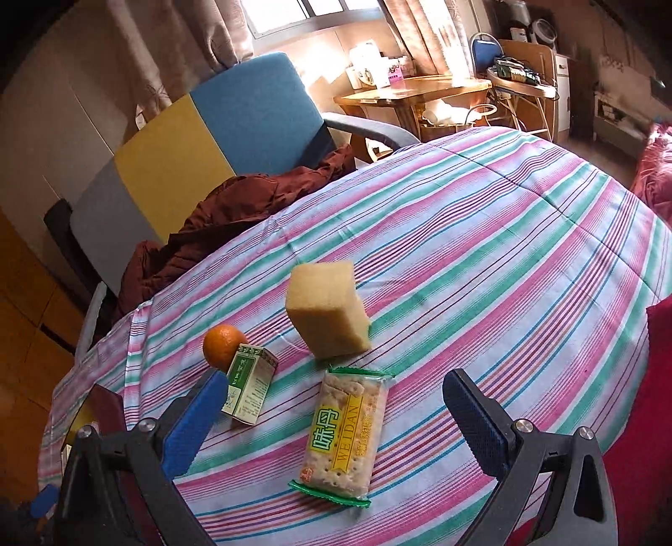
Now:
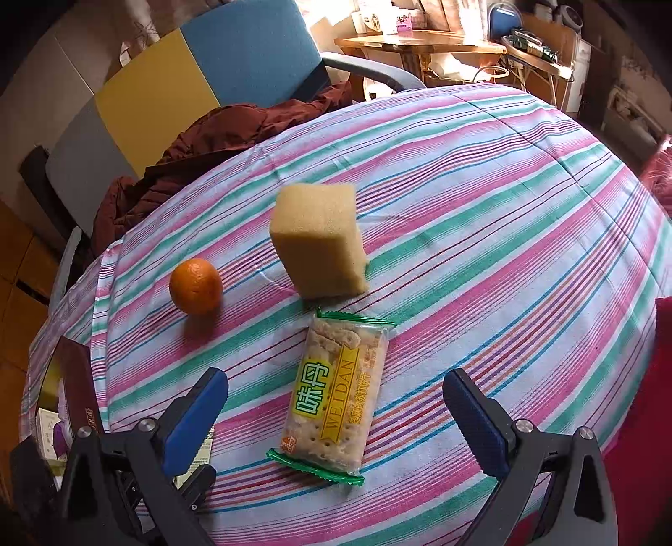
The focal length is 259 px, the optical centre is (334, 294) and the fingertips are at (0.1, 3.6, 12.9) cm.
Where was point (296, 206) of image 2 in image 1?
[304, 286]
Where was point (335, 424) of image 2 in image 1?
[344, 457]
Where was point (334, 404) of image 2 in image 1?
[343, 441]
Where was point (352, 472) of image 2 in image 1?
[360, 497]
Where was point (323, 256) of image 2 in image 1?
[329, 325]
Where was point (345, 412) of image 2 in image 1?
[353, 447]
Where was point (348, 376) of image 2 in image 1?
[354, 418]
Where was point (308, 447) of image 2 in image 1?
[322, 476]
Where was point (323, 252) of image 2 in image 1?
[329, 322]
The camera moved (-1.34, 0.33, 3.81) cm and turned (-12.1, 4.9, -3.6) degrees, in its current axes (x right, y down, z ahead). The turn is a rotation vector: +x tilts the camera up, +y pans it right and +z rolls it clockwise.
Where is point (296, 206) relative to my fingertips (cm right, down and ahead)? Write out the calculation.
Match in image 1: (304, 286)
Lens distortion: too large to triangulate
Estimated depth ≈ 14.2 cm
Right of the camera ≈ -2.2 cm
Down from the camera ≈ -5.1 cm
Offset = (right, down, depth) − fingertips = (-2.2, -5.1, 14.2) − (0.1, 3.6, 12.9) = (-2.3, -8.7, 1.3) cm
Is that point where the fingertips would close? no
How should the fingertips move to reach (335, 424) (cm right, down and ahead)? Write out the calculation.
Match in image 1: (344, 457)
Lens distortion: too large to triangulate
Estimated depth ≈ 13.5 cm
Right of the camera ≈ 0.0 cm
Down from the camera ≈ 7.5 cm
Offset = (right, down, depth) − fingertips = (0.0, 7.5, 13.5) − (0.1, 3.6, 12.9) = (-0.1, 3.9, 0.6) cm
Is that point where the fingertips would close? no
